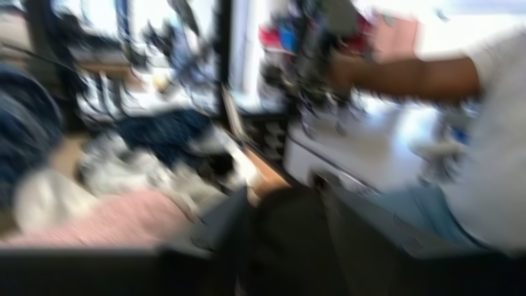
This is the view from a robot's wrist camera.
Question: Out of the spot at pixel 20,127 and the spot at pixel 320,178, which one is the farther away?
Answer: the spot at pixel 320,178

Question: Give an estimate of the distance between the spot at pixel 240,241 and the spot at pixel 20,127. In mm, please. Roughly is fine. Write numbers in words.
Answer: two hundred ninety-seven millimetres

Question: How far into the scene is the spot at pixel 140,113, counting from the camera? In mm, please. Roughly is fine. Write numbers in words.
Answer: five hundred millimetres

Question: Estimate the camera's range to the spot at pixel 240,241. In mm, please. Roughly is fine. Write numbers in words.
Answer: eighty-four millimetres

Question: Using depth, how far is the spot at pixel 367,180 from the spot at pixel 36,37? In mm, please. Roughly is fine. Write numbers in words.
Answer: two thousand three hundred ten millimetres

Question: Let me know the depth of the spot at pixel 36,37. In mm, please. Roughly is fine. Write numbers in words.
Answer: five hundred nine millimetres

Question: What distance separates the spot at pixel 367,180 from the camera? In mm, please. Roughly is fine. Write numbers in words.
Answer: two thousand three hundred thirty-three millimetres

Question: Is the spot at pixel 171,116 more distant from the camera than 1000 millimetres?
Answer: no

